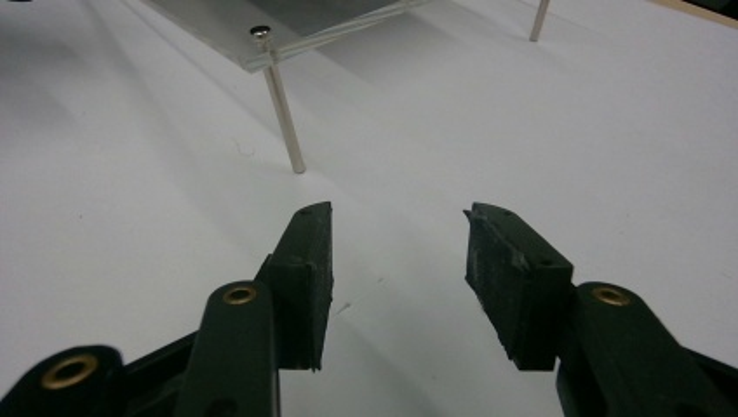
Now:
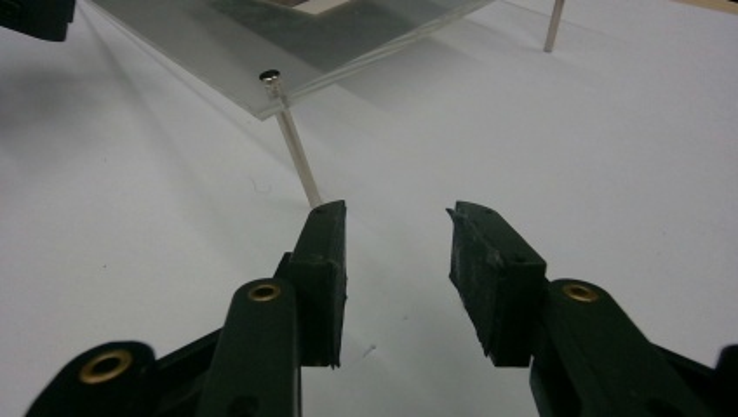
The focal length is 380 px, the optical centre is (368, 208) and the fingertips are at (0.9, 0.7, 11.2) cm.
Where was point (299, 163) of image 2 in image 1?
[285, 125]
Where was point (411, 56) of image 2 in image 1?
[397, 32]
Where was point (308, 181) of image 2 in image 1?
[293, 145]
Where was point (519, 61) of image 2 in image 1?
[505, 48]
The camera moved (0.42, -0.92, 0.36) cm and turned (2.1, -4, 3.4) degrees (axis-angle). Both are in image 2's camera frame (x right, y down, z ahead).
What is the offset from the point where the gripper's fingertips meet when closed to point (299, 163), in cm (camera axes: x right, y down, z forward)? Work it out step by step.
Match in image 1: (285, 125)
Lens distortion: small
Corrected for the turn = (285, 125) rotated by (-2.1, 4, -3.4) degrees = (309, 145)
Parallax in y = 145 - 163 = -18 px
Pixels from centre = 145 - 208 = -63 px
Depth = (focal length * move down - pixels from centre * move ahead) / parallax = (380 * (-0.92) - (-63) * 0.36) / (-18) = (-349.6 - (-22.68)) / (-18) = -326.92 / (-18) = 18.2 cm
Right of the camera = (x - centre x) * depth / focal length = (299 - 368) * 18.2 / 380 = -3.3 cm
Down from the camera = (y - centre y) * depth / focal length = (163 - 208) * 18.2 / 380 = -2.2 cm
From the fingertips = (right, down, depth) - fingertips = (-3.3, -2.2, 18.2) - (0.9, 0.7, 11.2) = (-4.2, -2.9, 7.0) cm
If I closed now, would that point be between the fingertips? no
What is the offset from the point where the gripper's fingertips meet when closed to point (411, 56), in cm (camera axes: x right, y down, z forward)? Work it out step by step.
Match in image 1: (397, 32)
Lens distortion: small
Corrected for the turn = (397, 32) rotated by (-2.1, 4, -3.4) degrees = (413, 45)
Parallax in y = 45 - 56 = -11 px
Pixels from centre = 45 - 208 = -163 px
Depth = (focal length * move down - pixels from centre * move ahead) / parallax = (380 * (-0.92) - (-163) * 0.36) / (-11) = (-349.6 - (-58.68)) / (-11) = -290.92 / (-11) = 26.4 cm
Right of the camera = (x - centre x) * depth / focal length = (411 - 368) * 26.4 / 380 = 3.0 cm
Down from the camera = (y - centre y) * depth / focal length = (56 - 208) * 26.4 / 380 = -10.6 cm
From the fingertips = (right, down, depth) - fingertips = (3.0, -10.6, 26.4) - (0.9, 0.7, 11.2) = (2.1, -11.3, 15.2) cm
If I closed now, would that point be between the fingertips? no
